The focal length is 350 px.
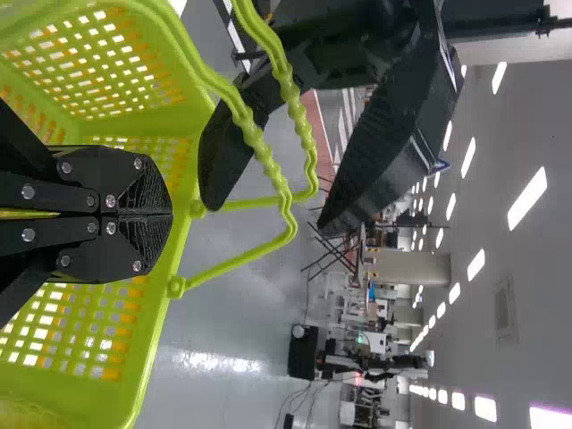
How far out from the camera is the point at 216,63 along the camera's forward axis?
2.433 metres

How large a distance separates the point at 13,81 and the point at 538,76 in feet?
16.719

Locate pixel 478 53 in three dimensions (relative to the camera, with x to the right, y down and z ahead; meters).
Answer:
(1.562, -1.324, 2.889)

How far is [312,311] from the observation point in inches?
201.96

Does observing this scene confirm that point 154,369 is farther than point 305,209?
No

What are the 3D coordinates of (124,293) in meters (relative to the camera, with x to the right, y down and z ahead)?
(-0.163, 0.080, 0.345)

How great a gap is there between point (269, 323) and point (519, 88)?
4332 mm

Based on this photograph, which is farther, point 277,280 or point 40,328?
point 277,280

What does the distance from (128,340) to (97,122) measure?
0.879 feet

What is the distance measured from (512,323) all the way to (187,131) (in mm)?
5164

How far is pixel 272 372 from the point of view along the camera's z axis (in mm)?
3529

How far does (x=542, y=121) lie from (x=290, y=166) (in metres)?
2.896

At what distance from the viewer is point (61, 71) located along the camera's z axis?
0.360m

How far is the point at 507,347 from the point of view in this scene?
4.500 metres

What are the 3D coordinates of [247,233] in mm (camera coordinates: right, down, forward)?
(-354, 176, 2925)

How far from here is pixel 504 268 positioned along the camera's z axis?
4751 millimetres

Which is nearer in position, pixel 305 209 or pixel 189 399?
pixel 189 399

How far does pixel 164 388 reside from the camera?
6.072 feet

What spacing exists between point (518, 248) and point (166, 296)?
5.008 metres

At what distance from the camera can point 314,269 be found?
202.44 inches

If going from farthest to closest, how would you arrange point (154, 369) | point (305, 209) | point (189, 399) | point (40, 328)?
point (305, 209), point (189, 399), point (154, 369), point (40, 328)

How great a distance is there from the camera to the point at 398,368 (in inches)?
150.80

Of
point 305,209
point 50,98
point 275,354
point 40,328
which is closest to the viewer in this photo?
point 40,328
